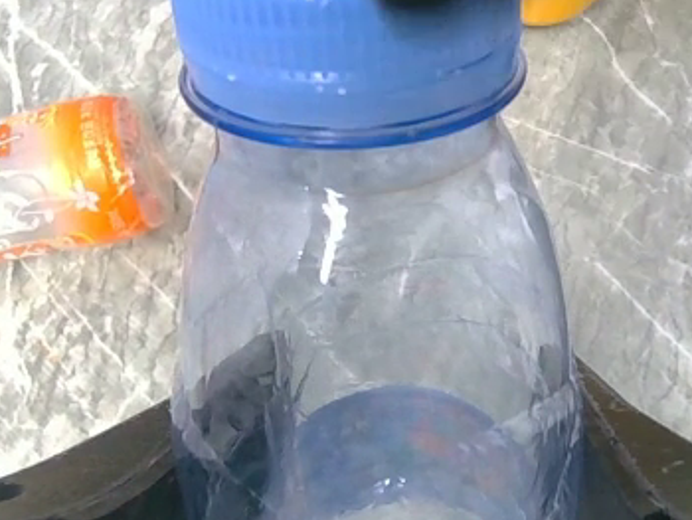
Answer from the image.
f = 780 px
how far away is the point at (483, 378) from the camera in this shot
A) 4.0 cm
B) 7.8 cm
B) 7.8 cm
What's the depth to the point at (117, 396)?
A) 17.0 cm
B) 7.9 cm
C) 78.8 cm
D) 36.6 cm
D) 36.6 cm
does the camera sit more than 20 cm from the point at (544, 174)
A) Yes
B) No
A) Yes
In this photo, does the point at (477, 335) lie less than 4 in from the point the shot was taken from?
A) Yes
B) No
A) Yes
